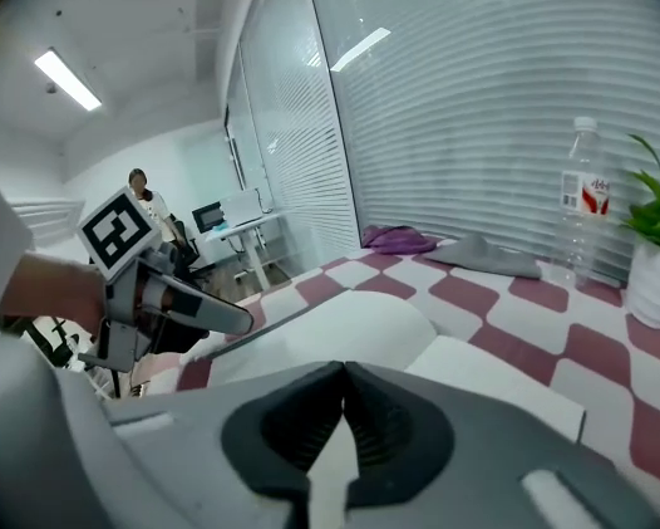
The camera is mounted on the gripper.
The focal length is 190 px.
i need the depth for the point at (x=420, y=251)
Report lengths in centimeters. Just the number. 35.5
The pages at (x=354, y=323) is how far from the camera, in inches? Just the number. 8.4
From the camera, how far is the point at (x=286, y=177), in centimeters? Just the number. 112.1
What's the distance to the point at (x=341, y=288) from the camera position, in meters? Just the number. 0.303
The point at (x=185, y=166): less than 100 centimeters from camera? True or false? false
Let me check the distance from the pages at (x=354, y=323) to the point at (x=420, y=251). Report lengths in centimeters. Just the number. 23.1
